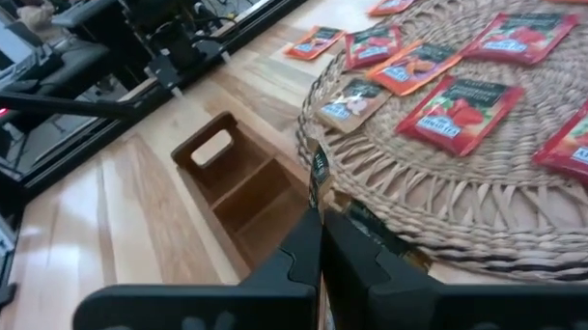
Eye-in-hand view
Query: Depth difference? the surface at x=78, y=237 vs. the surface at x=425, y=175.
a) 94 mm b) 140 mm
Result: b)
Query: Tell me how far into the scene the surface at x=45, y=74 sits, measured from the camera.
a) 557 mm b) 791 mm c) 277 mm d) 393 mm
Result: b)
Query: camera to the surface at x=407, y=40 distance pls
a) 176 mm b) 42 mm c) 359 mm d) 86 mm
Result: c)
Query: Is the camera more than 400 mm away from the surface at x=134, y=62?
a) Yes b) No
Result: a)
